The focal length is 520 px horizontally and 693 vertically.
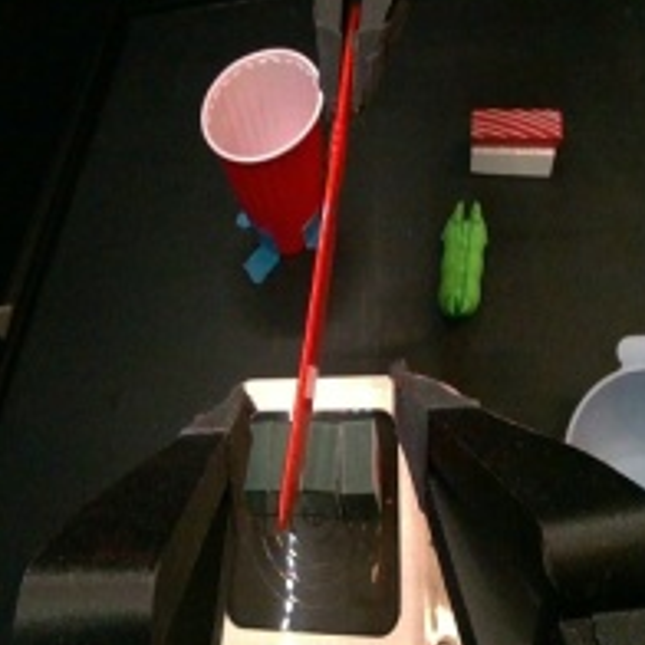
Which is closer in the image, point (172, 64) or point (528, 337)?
point (528, 337)

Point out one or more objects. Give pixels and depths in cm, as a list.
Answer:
- red cup [264,136]: 46.8 cm

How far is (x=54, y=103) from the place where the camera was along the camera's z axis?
1.895ft

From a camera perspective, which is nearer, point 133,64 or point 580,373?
point 580,373

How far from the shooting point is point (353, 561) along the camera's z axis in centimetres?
32.4

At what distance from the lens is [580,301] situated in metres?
0.405

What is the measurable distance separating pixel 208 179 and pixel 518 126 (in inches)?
11.87

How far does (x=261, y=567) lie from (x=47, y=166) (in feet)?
1.412

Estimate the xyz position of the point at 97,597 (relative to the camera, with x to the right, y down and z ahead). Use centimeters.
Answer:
(-3.0, 2.8, 6.8)

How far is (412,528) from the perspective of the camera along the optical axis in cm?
32.5

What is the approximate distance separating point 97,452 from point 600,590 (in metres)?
0.426

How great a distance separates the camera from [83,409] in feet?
1.472

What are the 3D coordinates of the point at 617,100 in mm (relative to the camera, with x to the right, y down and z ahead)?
(273, -155, 480)

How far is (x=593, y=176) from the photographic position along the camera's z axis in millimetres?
451

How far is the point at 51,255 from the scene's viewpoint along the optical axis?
534 mm

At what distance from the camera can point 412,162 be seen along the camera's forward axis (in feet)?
1.619

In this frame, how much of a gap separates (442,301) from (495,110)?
15.2 centimetres

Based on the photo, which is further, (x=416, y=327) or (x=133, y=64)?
(x=133, y=64)
